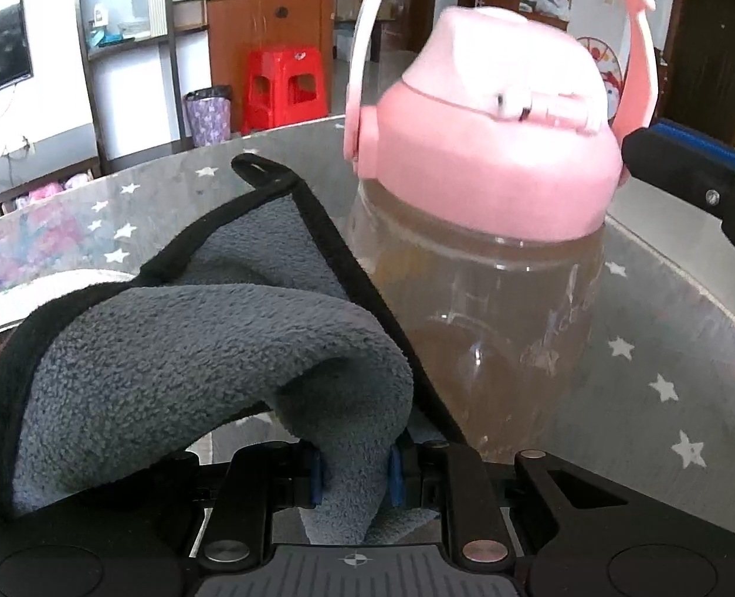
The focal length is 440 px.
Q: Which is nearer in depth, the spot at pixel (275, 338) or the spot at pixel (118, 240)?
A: spot at pixel (275, 338)
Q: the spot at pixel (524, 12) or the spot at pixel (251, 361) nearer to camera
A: spot at pixel (251, 361)
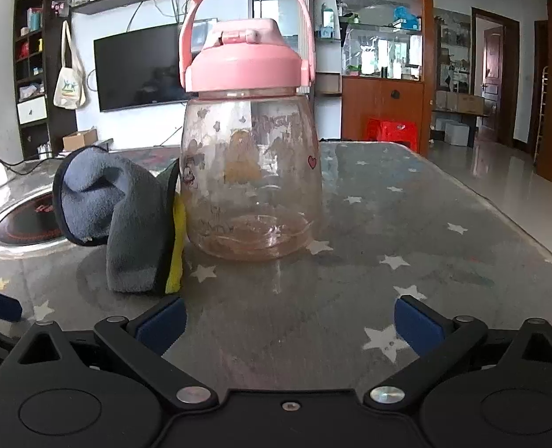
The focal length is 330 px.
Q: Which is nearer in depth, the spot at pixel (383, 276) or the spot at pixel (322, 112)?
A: spot at pixel (383, 276)
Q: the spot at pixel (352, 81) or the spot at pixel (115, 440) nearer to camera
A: spot at pixel (115, 440)
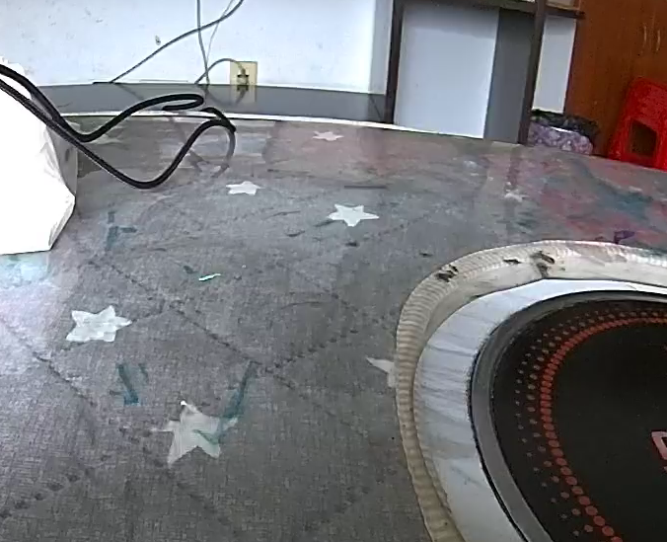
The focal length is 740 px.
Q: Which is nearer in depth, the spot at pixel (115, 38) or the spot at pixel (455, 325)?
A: spot at pixel (455, 325)
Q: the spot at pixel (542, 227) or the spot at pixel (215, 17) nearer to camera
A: spot at pixel (542, 227)
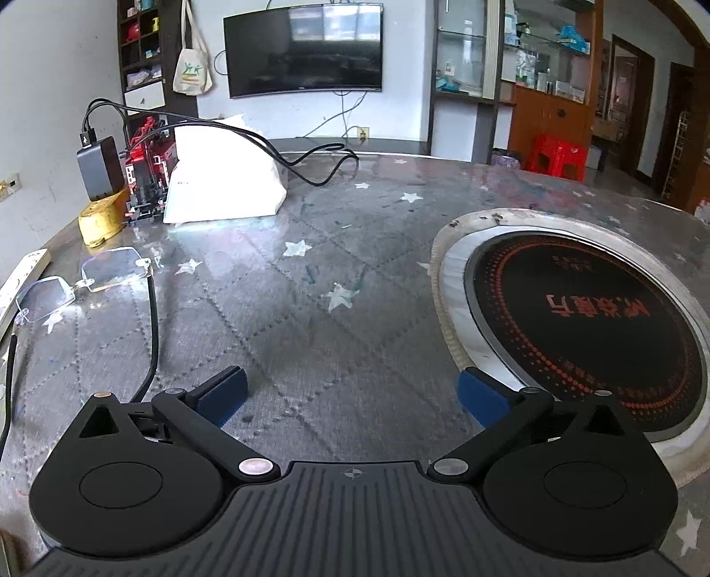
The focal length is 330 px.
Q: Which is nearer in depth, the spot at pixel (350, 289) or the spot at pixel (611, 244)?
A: spot at pixel (350, 289)
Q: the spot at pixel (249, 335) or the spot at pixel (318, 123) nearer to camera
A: spot at pixel (249, 335)
